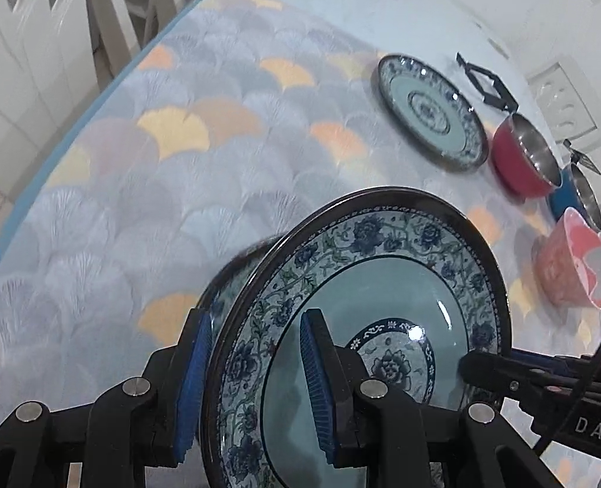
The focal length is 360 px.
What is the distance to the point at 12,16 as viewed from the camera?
0.661 ft

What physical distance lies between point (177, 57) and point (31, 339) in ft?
0.84

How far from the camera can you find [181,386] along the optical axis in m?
0.08

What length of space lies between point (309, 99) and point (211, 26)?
5.10 inches

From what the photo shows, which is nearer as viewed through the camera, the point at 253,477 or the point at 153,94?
the point at 253,477

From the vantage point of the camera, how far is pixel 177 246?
0.21 metres

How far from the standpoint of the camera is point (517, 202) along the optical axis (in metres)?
0.42

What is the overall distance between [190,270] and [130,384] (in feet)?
0.47

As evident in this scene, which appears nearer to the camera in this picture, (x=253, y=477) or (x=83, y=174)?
(x=253, y=477)

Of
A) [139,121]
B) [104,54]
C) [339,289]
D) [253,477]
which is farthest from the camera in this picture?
[104,54]

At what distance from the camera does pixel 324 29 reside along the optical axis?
0.40 meters

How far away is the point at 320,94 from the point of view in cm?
33.4

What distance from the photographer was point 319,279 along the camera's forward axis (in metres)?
0.14

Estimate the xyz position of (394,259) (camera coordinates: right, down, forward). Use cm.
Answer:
(4.2, 0.7, 15.9)

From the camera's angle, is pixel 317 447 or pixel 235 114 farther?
pixel 235 114

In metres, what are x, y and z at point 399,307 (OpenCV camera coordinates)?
(0.045, 0.029, 0.159)

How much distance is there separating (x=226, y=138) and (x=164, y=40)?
0.13m

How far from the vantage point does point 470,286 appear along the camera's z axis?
0.18m

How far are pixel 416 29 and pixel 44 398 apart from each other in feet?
2.44

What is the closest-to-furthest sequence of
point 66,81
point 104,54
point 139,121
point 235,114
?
point 139,121, point 235,114, point 66,81, point 104,54

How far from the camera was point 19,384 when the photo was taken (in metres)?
0.14

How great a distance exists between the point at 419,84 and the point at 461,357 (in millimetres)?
374

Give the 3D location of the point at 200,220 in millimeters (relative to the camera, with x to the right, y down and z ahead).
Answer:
(-64, -15, 228)
